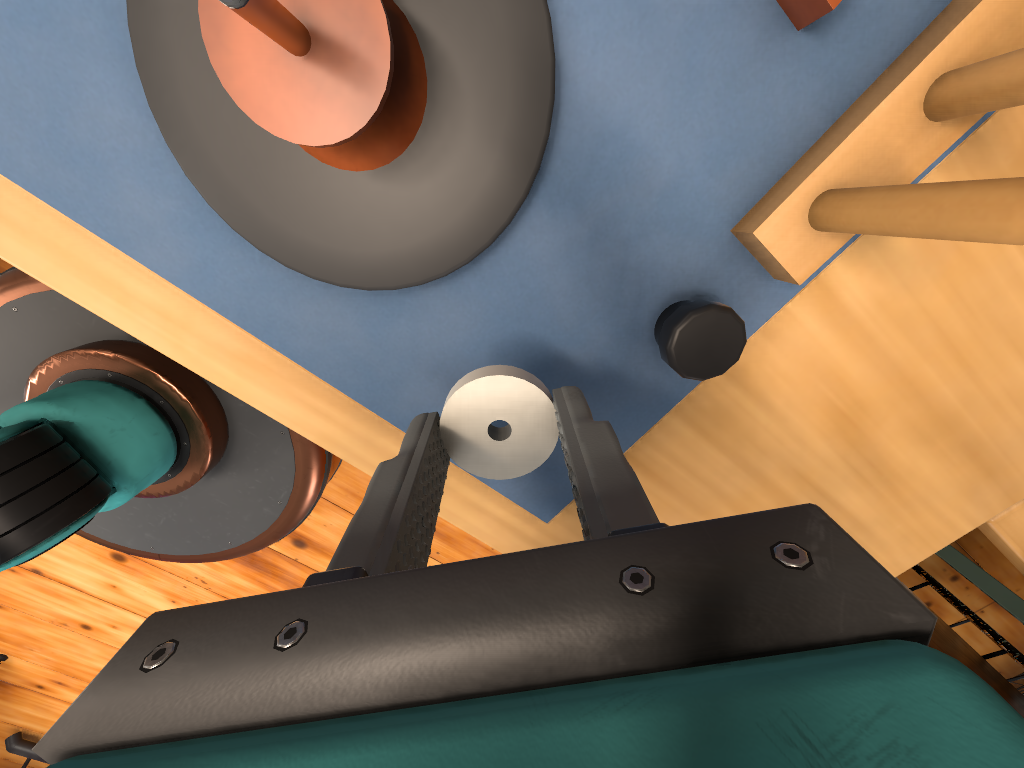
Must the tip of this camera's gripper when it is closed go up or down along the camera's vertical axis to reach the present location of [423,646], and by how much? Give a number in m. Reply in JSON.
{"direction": "down", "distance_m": 0.020}

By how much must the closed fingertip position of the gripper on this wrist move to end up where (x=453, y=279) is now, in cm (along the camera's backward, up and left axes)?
(-3.5, 6.4, 2.3)

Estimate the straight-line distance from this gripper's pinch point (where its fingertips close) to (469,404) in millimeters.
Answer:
17

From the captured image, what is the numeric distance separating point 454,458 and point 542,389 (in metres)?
0.043

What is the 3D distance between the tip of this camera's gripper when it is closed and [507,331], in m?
0.062

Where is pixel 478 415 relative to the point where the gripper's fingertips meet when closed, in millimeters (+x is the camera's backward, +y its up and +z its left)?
(9, 3, 7)

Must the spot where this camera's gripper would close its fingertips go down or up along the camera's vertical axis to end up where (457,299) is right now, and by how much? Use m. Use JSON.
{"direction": "up", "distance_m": 0.055}

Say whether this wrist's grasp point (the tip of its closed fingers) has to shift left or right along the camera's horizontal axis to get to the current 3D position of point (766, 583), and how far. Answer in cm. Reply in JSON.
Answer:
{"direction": "right", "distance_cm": 3.7}

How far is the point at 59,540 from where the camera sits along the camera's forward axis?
0.461m

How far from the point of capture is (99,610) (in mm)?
1450

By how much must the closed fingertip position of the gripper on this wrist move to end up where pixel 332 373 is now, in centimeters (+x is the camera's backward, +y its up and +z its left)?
(-5.3, 2.0, 8.8)

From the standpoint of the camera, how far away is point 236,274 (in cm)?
18.4

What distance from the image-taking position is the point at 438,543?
4.440 feet

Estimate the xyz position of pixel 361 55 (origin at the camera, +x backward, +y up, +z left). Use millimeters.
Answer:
(-113, 94, 43)

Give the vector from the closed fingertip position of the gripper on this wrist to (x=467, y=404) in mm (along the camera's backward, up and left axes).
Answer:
(11, 7, 11)

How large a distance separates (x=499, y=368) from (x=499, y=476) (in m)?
0.043

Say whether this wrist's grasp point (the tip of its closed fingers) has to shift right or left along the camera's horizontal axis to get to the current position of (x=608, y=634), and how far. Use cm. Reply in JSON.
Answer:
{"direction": "right", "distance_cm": 1.6}

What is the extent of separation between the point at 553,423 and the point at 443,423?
40 millimetres

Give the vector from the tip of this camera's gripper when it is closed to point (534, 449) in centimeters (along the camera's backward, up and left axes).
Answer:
(0.3, -1.0, -1.3)

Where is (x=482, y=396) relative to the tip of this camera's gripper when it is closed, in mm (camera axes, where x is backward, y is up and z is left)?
(12, 10, 6)
